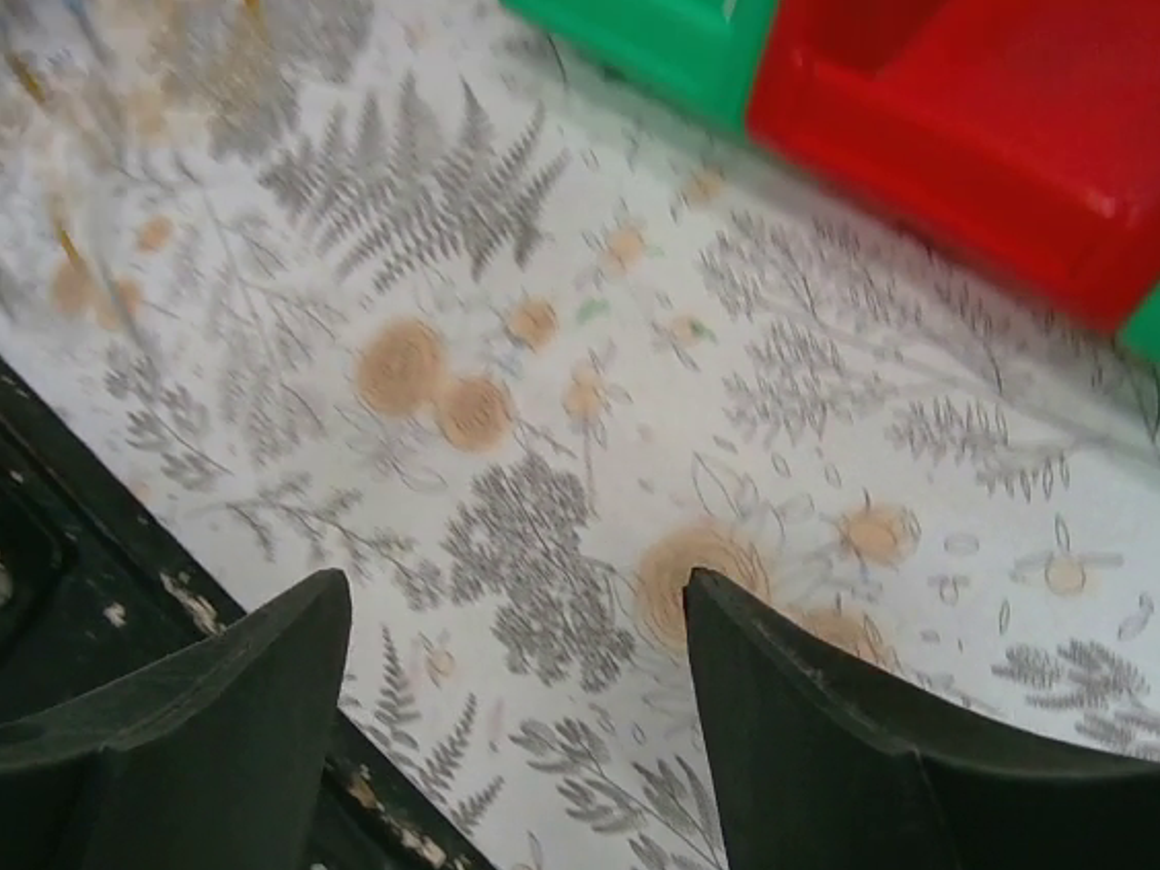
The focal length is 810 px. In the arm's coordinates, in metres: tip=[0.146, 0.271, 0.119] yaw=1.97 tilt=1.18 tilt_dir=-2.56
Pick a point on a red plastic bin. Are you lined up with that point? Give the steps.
Red plastic bin: at (1004, 116)
Going straight down, the gripper lands at: (668, 639)
Error right in the picture ≈ 0.113 m
Error up in the picture ≈ 0.154 m
Picture right, in the arm's axes = (cos(yaw), sin(yaw)) = (cos(1.97), sin(1.97)) = (-0.389, 0.921)
Picture up, in the arm's axes = (-sin(yaw), cos(yaw)) = (-0.921, -0.389)
Move = error right × picture right + error up × picture up = 0.113 × (-0.389, 0.921) + 0.154 × (-0.921, -0.389) = (-0.186, 0.044) m
Goal = tip + move = (0.146, 0.271) + (-0.186, 0.044) = (-0.040, 0.315) m
Length of the move = √((-0.186)² + 0.044²) = 0.191 m
Lined up (within 0.02 m)? 0.191 ≥ 0.02, so no
